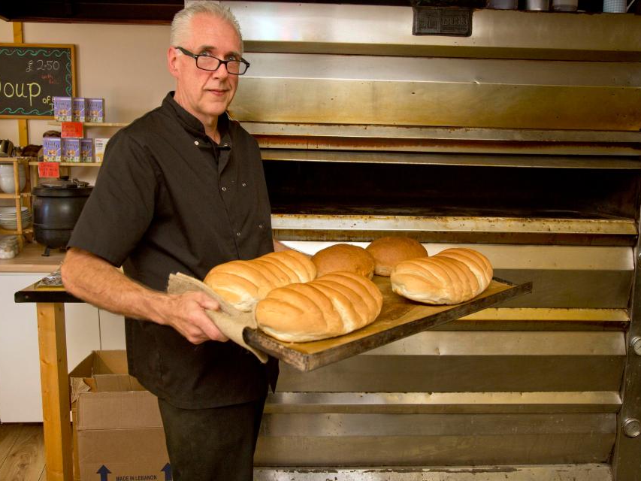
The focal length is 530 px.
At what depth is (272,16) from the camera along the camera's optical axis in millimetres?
1959

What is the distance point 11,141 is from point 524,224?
342 centimetres

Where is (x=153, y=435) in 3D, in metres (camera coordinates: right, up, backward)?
(-0.74, -0.87, -2.37)

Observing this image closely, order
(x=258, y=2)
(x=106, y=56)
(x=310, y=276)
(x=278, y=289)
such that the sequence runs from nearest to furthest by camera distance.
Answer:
(x=278, y=289)
(x=310, y=276)
(x=258, y=2)
(x=106, y=56)

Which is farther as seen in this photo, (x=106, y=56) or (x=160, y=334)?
(x=106, y=56)

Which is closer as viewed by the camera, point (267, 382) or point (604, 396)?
point (267, 382)

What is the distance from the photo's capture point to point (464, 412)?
221 cm

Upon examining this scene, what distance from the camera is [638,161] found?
2.13 meters

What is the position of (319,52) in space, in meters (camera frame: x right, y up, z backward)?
(0.00, 0.72, -2.05)

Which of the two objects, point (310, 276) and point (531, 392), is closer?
point (310, 276)

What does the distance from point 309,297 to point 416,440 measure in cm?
133

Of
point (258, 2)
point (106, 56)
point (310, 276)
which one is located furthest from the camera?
point (106, 56)

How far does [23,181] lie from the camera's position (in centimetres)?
368

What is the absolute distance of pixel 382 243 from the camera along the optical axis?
1.83 metres

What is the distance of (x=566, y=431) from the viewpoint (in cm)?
225

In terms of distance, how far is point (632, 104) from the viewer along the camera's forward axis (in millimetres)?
2111

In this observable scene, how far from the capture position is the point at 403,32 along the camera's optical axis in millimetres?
2002

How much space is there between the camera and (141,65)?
385 centimetres

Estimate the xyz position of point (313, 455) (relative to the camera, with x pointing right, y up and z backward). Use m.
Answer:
(-0.03, -0.89, -2.20)

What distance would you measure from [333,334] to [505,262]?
1.21 m

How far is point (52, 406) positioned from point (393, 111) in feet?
6.32

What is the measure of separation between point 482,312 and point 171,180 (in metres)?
1.33

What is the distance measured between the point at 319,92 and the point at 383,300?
0.93 meters
